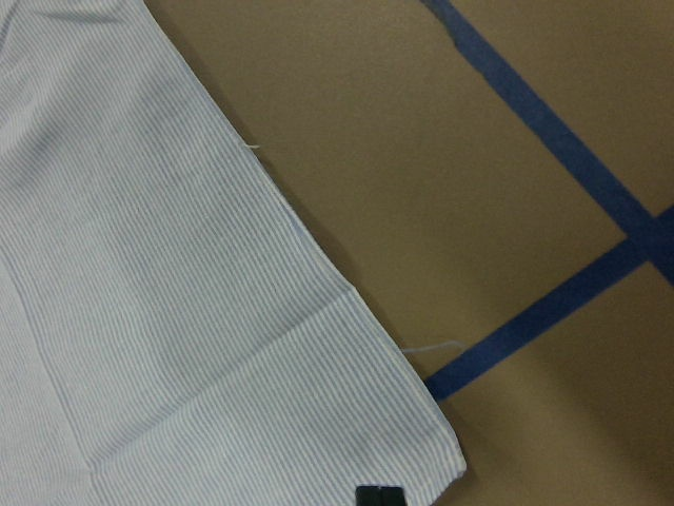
Less than 29cm between the lens and point column 250, row 333?
Yep
Figure out whether point column 617, row 407 or point column 383, row 167 is nearer the camera.
Point column 617, row 407
Which object, point column 182, row 112 or point column 313, row 267, has more distance to the camera?
Point column 182, row 112
How far into the scene is point column 348, row 221, counting from the camera? (Unit: centimeters)
Around 20.3cm
10cm: is point column 255, row 198 farther than that from the camera?
Yep
